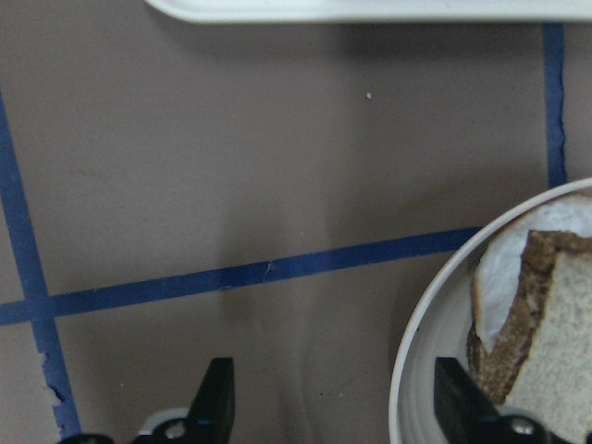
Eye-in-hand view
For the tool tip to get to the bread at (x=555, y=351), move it 8.2 cm right, 1.1 cm up and 0.2 cm back.
